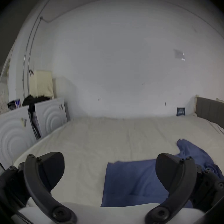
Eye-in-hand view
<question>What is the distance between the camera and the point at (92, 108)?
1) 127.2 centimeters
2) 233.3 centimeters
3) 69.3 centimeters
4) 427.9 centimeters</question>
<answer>1) 127.2 centimeters</answer>
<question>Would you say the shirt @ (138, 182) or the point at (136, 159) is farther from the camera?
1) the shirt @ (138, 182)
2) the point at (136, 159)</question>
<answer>2) the point at (136, 159)</answer>
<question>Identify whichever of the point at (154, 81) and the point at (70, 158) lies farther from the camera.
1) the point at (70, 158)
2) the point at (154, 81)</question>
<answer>2) the point at (154, 81)</answer>
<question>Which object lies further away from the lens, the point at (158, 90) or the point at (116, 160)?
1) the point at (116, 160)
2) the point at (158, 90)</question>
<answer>2) the point at (158, 90)</answer>
